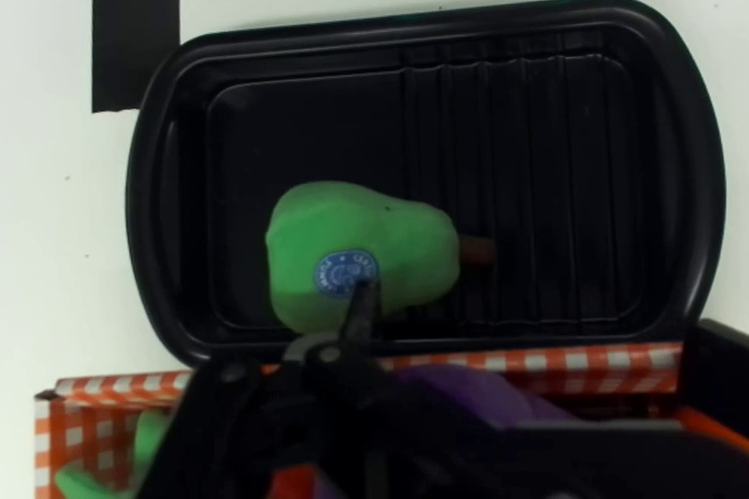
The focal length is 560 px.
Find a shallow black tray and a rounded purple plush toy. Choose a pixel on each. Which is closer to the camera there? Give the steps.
Shallow black tray: at (298, 128), depth ≈ 27.5 cm
Rounded purple plush toy: at (488, 394), depth ≈ 14.7 cm
Compare the depths: 14.7 < 27.5
Answer: rounded purple plush toy
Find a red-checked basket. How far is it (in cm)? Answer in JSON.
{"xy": [610, 360], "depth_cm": 14.5}
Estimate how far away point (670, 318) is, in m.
0.223
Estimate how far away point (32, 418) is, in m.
0.285
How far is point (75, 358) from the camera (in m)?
0.284
